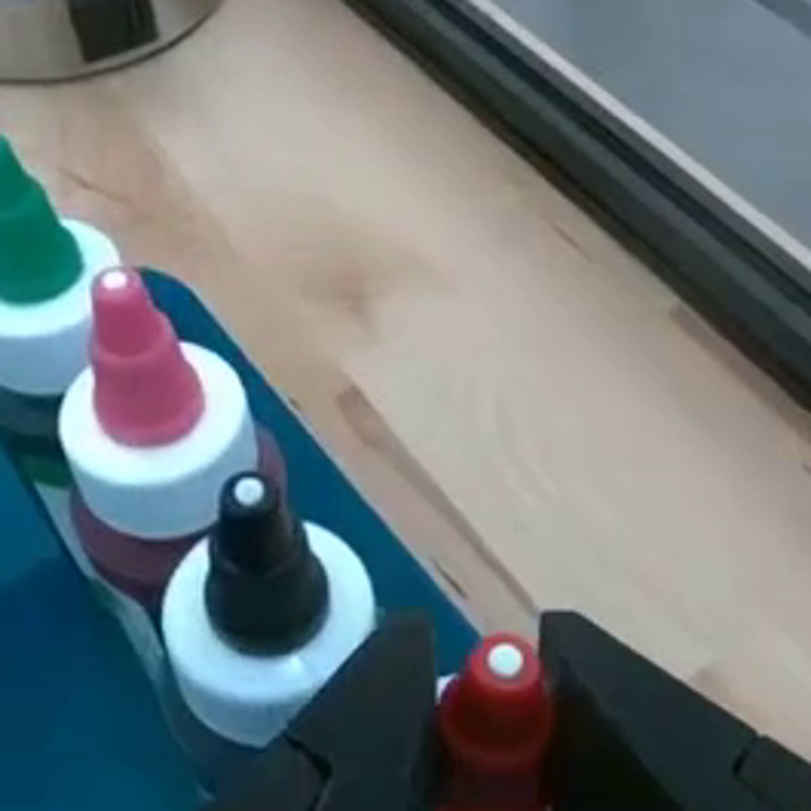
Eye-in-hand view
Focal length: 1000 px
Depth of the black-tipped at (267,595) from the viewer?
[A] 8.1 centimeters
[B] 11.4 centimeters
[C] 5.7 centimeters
B
